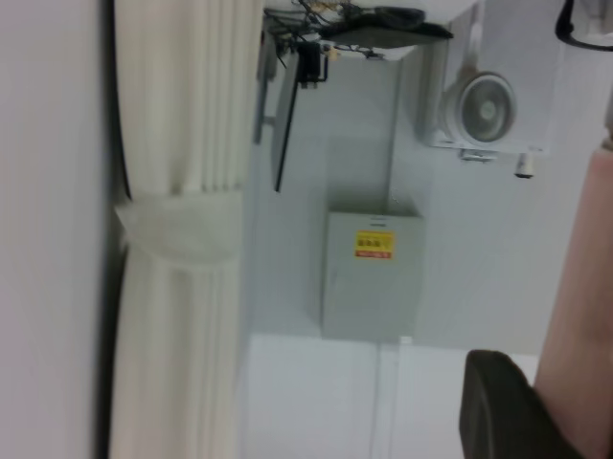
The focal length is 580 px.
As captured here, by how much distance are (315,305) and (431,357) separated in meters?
0.762

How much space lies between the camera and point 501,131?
2.688m

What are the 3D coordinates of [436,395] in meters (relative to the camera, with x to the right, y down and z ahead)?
(0.817, 0.978, 3.552)

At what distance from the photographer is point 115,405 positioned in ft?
2.636

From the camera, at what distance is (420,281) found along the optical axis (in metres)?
3.407

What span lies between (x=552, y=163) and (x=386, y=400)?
168.4cm

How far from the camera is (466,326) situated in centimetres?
345.3

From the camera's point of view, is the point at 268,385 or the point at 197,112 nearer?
the point at 197,112

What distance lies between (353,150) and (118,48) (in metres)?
2.622

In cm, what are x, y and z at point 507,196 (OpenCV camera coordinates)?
(115.2, -21.4, 328.3)

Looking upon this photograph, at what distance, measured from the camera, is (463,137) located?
2702mm

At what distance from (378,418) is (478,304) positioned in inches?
36.59

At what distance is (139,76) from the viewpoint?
72.4cm

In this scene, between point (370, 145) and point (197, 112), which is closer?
point (197, 112)

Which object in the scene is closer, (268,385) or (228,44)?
(228,44)

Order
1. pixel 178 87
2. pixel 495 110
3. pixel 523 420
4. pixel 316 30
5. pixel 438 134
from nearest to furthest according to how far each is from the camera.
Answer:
pixel 523 420, pixel 178 87, pixel 316 30, pixel 495 110, pixel 438 134

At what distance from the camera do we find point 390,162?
3278mm

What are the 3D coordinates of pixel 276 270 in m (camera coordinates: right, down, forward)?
(-0.149, 0.212, 3.451)

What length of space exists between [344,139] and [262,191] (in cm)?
55.1

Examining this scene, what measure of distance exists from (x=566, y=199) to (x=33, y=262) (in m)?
3.212

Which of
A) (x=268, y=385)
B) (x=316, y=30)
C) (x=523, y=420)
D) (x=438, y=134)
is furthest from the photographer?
(x=268, y=385)

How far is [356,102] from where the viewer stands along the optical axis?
3.210m

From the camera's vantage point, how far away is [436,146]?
324.0 centimetres
